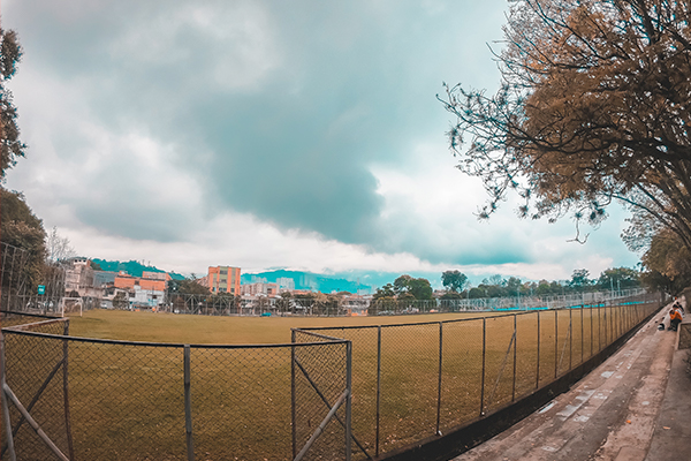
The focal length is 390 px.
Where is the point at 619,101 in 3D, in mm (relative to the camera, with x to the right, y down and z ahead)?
(3815, -1791, 5461)

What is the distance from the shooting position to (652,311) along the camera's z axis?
1704 inches

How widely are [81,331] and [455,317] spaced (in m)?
46.3

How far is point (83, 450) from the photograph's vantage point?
5633 mm

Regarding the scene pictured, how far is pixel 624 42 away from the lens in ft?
17.4

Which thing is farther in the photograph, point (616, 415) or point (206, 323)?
point (206, 323)

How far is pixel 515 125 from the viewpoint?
251 inches

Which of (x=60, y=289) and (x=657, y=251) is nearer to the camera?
(x=657, y=251)

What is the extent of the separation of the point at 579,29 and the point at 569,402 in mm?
8383

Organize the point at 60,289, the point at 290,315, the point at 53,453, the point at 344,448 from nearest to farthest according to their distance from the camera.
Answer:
1. the point at 53,453
2. the point at 344,448
3. the point at 60,289
4. the point at 290,315

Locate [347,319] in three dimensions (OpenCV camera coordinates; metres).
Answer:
(0.24, 12.27, 53.84)

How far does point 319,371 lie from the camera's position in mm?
5234

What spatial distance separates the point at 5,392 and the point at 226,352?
42.2 feet

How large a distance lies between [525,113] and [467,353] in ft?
44.7

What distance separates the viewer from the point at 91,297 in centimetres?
5012

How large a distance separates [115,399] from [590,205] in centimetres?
1065

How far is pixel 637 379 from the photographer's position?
11812 millimetres

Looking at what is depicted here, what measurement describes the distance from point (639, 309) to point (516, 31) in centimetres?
3339

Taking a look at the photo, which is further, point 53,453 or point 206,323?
point 206,323

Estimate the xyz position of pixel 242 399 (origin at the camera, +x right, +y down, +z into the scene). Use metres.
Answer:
(-2.35, 3.85, 8.94)

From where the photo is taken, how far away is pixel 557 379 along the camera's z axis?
10570mm

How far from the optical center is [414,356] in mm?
16578

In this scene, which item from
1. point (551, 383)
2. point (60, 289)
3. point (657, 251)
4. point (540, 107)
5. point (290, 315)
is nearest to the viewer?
point (540, 107)
